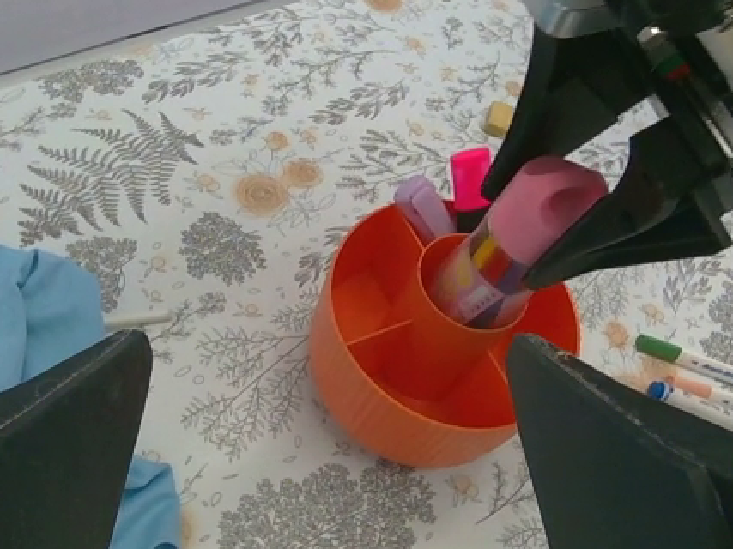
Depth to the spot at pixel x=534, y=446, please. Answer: Relative to the camera, the spot at pixel x=534, y=446 sits at a depth of 13.3cm.
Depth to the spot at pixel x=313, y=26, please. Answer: Relative to the camera, the spot at pixel x=313, y=26 sits at a depth of 63.0cm.
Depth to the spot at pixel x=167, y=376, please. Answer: Relative to the camera, the spot at pixel x=167, y=376 sits at a depth of 41.4cm.
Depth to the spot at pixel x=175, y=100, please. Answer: Relative to the camera, the spot at pixel x=175, y=100 sits at a depth of 53.8cm.
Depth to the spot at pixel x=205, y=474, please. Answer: Relative to the camera, the spot at pixel x=205, y=474 sits at a depth of 38.8cm.
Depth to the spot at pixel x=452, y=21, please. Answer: Relative to the camera, the spot at pixel x=452, y=21 sits at a depth of 68.8cm.
